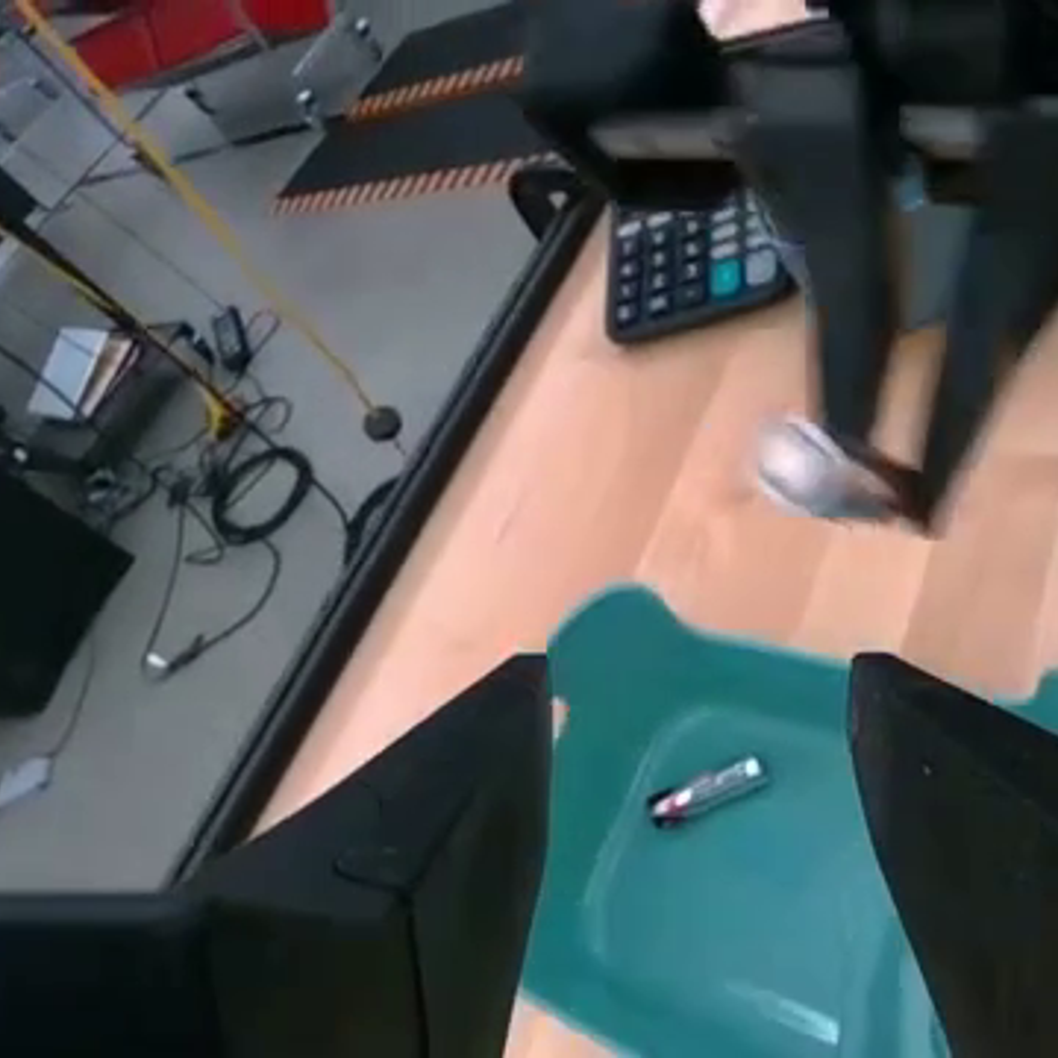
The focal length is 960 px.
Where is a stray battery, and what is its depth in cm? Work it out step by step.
Location: (724, 783)
Edges: (650, 816), (766, 767)
Size in the image = sqrt((766 - 650)^2 + (816 - 767)^2) = 126 px
Actual size ≈ 5.1 cm
Distance from the camera = focal length * actual size / size in the image = 960 * 5.1 / 126 = 38.9 cm
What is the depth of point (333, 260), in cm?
303.1
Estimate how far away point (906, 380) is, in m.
0.458
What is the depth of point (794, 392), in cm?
49.7
